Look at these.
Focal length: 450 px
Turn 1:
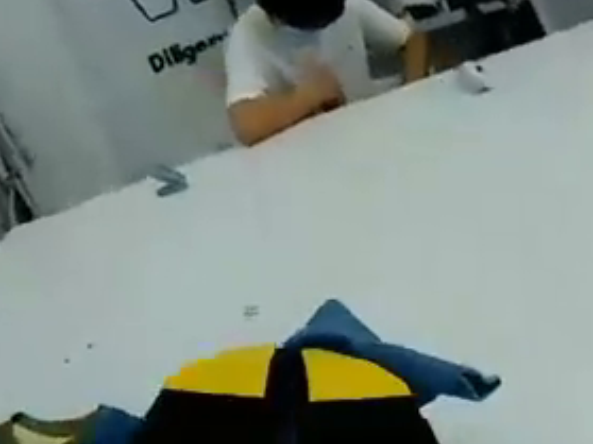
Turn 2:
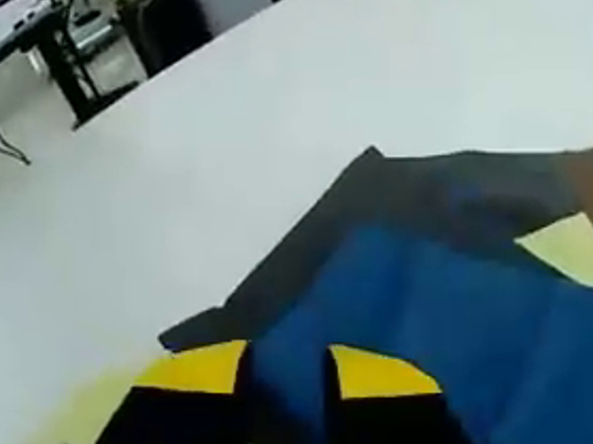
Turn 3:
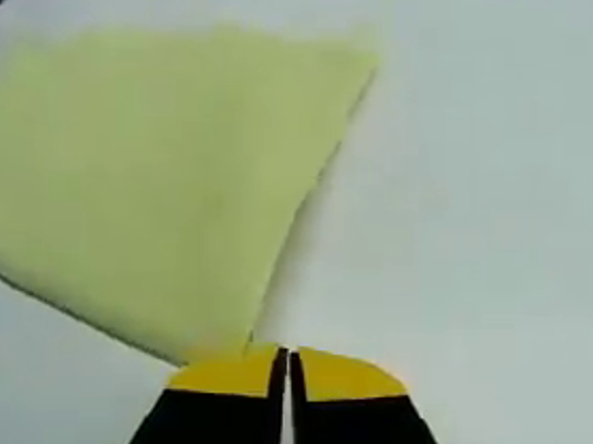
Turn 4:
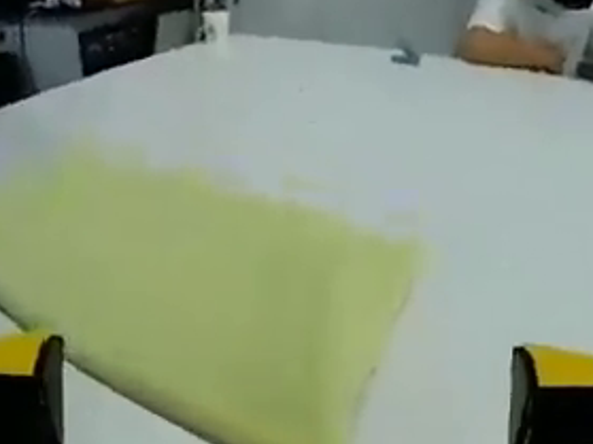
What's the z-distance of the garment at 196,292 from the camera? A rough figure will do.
12 inches
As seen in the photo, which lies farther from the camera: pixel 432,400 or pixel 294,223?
Pixel 294,223
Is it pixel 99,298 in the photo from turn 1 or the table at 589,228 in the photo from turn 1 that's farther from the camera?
Pixel 99,298 in the photo from turn 1
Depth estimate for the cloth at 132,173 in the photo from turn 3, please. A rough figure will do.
9 inches
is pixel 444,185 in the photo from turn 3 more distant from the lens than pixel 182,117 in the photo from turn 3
Nope
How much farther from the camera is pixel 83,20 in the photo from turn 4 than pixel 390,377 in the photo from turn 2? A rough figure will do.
73 inches
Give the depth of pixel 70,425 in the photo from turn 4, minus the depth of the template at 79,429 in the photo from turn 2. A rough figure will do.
1 inch
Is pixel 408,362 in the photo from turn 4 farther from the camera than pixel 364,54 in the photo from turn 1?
Nope
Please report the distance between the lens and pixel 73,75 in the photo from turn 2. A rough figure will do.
26 inches
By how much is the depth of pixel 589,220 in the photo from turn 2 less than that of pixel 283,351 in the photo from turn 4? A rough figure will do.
4 inches
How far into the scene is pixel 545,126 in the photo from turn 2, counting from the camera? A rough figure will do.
9 inches
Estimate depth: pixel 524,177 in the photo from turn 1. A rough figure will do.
19 inches
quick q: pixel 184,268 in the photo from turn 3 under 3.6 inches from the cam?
Nope
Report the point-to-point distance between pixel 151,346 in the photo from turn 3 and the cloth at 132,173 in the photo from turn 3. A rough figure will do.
4 inches
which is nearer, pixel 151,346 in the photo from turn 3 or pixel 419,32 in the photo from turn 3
Pixel 151,346 in the photo from turn 3
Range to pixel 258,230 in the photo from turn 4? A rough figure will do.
15 inches
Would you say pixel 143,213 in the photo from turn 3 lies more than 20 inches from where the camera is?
Nope
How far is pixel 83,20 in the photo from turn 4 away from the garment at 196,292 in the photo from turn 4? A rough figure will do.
87 inches
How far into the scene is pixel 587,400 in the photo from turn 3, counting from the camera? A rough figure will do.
5 inches
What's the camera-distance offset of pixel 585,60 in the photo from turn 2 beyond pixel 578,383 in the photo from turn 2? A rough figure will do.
5 inches
